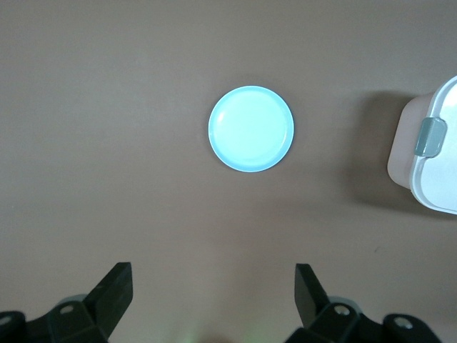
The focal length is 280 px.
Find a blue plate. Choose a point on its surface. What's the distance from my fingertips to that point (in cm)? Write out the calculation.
Where the fingertips would meet: pixel (213, 279), depth ≈ 16.4 cm
Blue plate: pixel (251, 129), depth ≈ 61.2 cm
Forward = object depth - fingertip depth = 61.2 - 16.4 = 44.8 cm
Right of the fingertips ≈ 5.6 cm
Down from the fingertips ≈ -16.1 cm
Straight-line distance = sqrt(forward^2 + right^2 + down^2) = sqrt(44.8^2 + 5.6^2 + (-16.1)^2) = 47.9 cm
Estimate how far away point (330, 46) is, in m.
0.589
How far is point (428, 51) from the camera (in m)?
0.583
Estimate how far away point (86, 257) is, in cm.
68.4
